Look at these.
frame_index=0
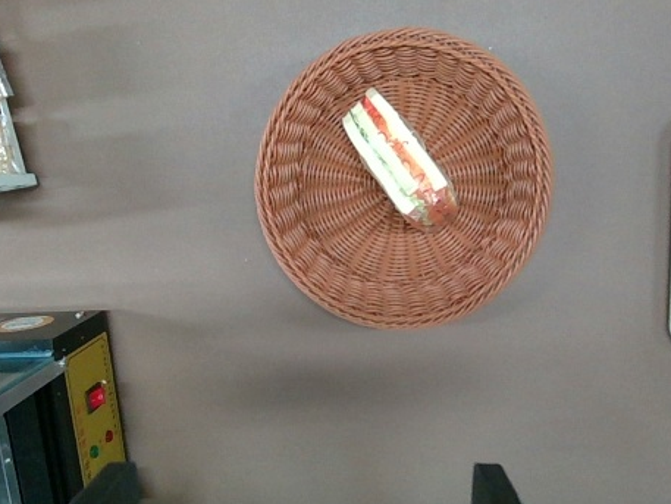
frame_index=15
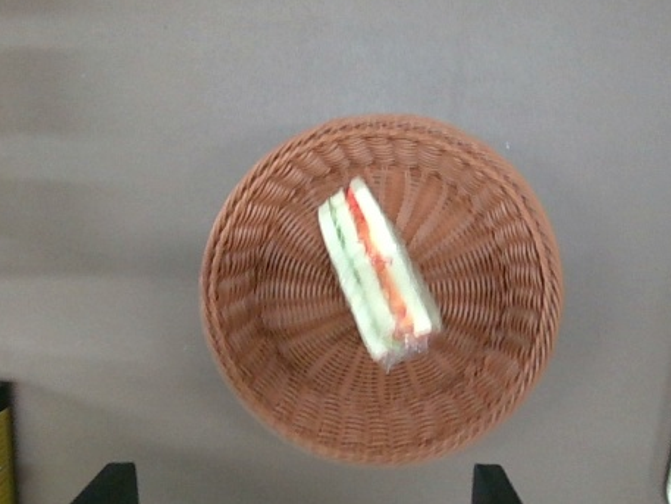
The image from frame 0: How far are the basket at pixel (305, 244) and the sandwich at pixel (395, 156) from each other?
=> 15.1 centimetres
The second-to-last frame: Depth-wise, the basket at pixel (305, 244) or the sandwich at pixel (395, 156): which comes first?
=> the sandwich
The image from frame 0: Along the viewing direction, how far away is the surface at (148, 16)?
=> 61.5 centimetres
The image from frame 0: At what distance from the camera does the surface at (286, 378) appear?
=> 66.7 centimetres
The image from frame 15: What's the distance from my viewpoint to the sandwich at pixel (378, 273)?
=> 41.4 centimetres
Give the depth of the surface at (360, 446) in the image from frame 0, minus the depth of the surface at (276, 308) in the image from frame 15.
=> 16.1 centimetres
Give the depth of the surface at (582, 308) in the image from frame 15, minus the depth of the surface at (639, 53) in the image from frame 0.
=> -7.9 centimetres
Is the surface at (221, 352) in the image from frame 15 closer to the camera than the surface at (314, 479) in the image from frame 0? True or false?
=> true
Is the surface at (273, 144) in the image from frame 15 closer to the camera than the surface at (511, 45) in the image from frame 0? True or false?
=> true
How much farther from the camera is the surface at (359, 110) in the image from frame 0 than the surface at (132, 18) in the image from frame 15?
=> 8.0 centimetres
